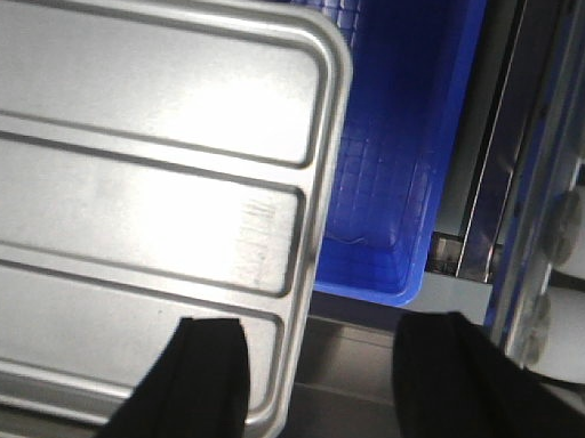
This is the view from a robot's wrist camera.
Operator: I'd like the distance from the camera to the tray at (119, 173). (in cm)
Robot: 17 cm
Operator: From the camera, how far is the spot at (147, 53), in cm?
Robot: 16 cm
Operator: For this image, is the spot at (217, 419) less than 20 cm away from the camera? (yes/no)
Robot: yes
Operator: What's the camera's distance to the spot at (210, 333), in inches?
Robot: 4 in
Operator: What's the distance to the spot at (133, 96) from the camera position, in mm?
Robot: 160 mm
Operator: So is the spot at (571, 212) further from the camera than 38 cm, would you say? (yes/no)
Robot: no
